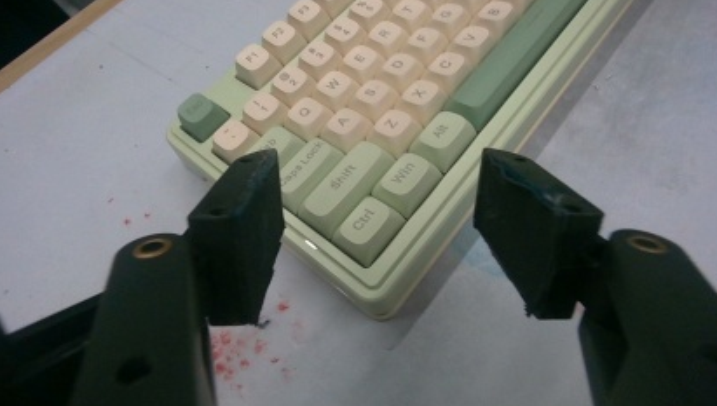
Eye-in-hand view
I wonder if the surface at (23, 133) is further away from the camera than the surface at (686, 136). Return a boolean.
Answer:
True
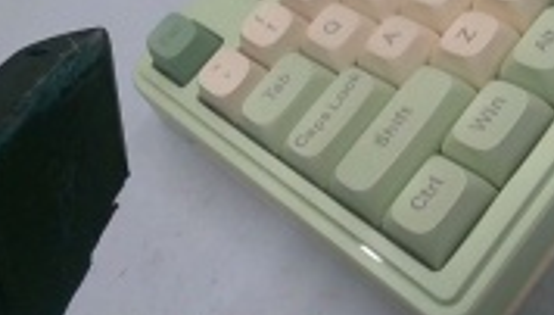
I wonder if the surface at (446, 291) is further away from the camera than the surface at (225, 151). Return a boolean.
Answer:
False
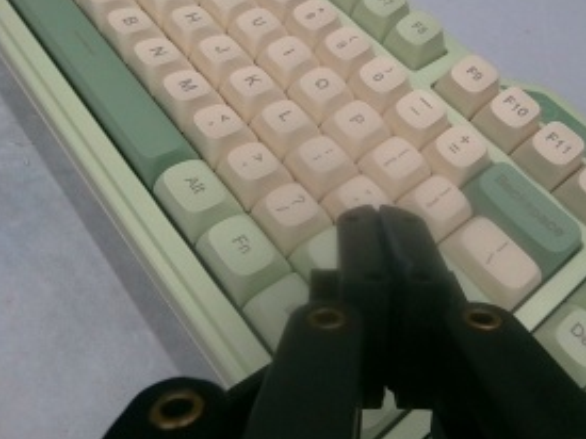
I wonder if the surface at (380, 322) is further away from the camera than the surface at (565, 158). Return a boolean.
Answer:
False
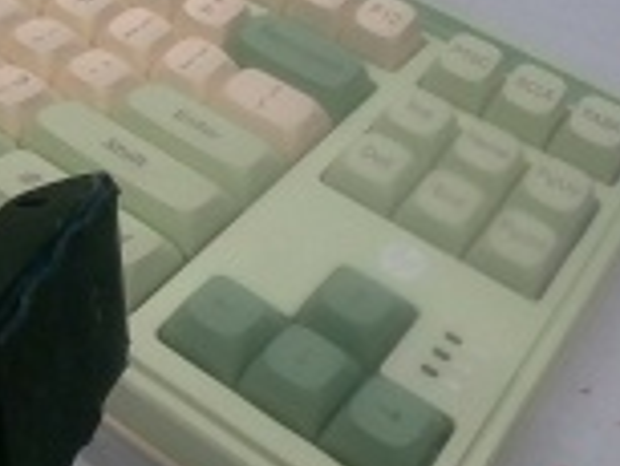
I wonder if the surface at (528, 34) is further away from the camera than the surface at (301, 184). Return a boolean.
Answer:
True
